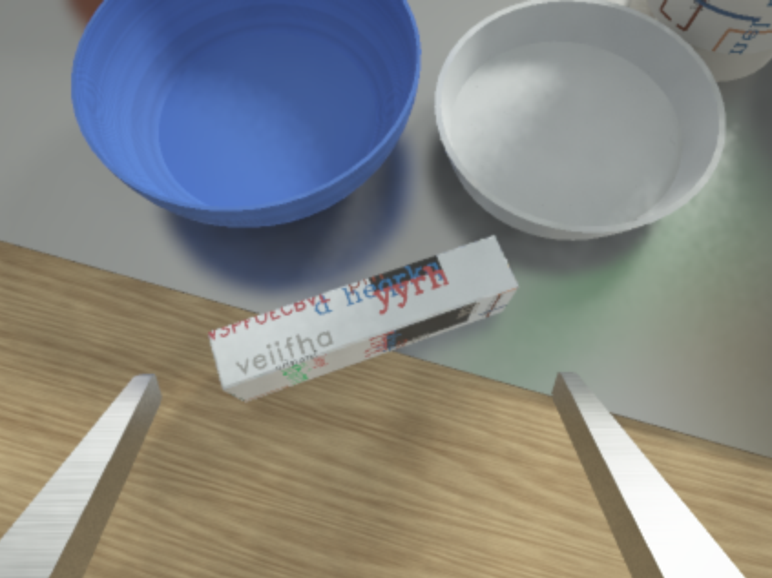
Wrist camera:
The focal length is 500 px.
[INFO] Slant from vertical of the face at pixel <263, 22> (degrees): 45
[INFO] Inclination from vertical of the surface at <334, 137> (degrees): 90
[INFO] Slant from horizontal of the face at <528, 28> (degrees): 70
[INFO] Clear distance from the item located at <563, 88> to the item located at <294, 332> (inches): 0.6
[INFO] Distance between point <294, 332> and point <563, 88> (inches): 6.3
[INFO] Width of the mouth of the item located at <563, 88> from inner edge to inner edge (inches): 4.2
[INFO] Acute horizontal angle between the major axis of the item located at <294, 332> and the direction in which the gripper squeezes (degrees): 19
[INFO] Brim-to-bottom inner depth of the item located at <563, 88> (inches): 0.6
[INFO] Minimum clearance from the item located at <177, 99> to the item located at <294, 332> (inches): 1.2
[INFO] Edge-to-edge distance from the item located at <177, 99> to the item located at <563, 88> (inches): 0.4
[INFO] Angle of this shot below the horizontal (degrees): 68
